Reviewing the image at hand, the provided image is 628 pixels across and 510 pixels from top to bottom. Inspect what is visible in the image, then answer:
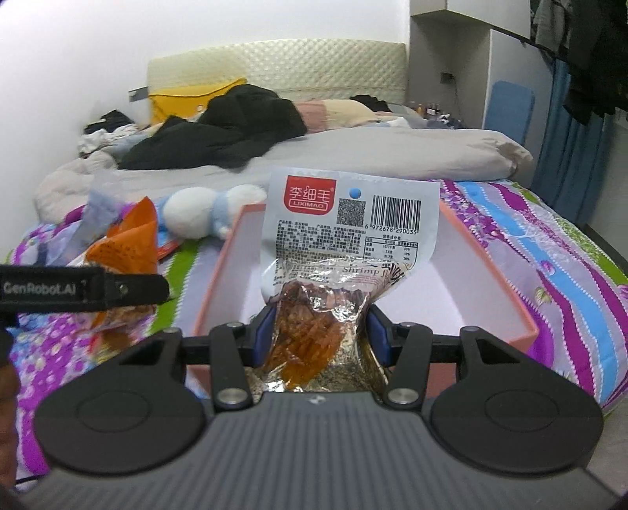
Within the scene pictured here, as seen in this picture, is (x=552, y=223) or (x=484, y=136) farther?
(x=484, y=136)

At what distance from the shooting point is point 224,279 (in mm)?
340

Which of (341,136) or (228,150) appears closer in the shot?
(228,150)

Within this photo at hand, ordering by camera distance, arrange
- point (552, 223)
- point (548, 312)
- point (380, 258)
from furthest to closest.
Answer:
point (552, 223), point (548, 312), point (380, 258)

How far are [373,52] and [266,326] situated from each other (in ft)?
6.760

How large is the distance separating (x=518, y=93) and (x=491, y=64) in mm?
291

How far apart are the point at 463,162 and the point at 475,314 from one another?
1.962ft

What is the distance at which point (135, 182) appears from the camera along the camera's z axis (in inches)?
27.90

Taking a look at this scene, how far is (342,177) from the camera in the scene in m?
0.172

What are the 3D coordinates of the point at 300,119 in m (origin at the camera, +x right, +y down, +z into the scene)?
(-0.061, -0.421, 0.927)

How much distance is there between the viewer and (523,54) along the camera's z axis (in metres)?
1.297

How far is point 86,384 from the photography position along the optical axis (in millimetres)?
48

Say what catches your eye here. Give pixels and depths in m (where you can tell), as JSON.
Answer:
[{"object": "silver shrimp snack bag", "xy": [345, 235], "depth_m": 0.164}, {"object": "pink box", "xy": [455, 286], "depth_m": 0.415}, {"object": "orange packet", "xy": [126, 251]}]

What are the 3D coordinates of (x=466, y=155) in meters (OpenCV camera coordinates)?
(0.462, -0.275, 0.801)

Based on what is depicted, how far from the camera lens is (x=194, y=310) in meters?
0.414

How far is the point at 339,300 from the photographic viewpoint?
0.134 meters

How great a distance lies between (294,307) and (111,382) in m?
0.090

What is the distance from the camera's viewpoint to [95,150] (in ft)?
4.495
